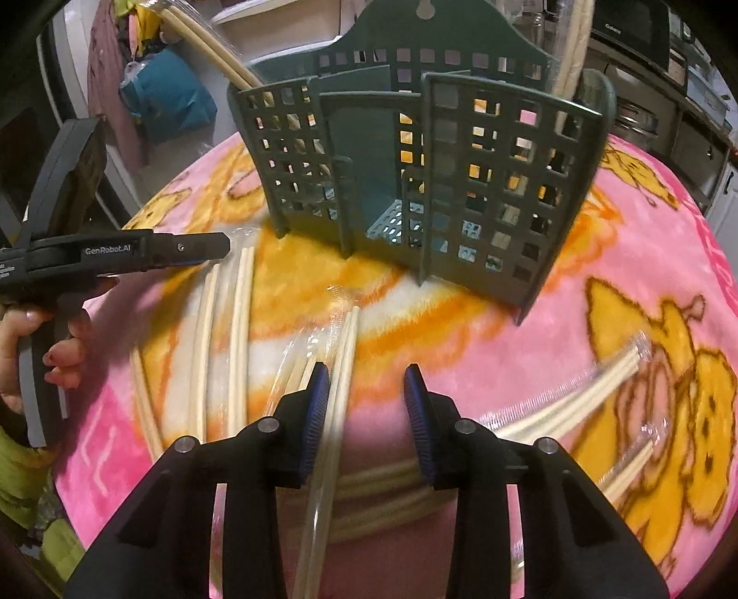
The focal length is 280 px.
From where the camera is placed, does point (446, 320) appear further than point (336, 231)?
No

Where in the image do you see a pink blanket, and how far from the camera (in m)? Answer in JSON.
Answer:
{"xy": [530, 349], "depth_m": 0.124}

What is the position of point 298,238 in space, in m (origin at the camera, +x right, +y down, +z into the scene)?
(-0.048, -0.045, 0.192)

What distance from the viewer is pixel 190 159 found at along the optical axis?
0.903 meters

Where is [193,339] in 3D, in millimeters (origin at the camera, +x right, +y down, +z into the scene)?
(-108, 23, 153)

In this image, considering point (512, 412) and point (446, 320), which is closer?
point (512, 412)

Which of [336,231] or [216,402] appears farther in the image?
[336,231]

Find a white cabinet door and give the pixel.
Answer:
(726, 194)

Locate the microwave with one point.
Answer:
[632, 27]

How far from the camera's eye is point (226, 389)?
0.132m

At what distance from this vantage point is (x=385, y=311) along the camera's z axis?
0.148 meters

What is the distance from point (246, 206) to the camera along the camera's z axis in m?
0.231

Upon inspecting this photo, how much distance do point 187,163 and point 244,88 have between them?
115.5cm

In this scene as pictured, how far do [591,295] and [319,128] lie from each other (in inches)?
7.05

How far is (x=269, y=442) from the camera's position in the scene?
0.226ft

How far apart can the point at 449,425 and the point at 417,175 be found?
0.315ft

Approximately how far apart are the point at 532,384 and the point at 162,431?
7.78 inches

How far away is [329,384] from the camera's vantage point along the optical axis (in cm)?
12.3

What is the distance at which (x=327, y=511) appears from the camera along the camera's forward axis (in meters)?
0.091

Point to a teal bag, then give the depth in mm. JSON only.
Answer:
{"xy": [169, 99], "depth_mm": 576}

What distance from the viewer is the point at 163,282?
0.624 feet
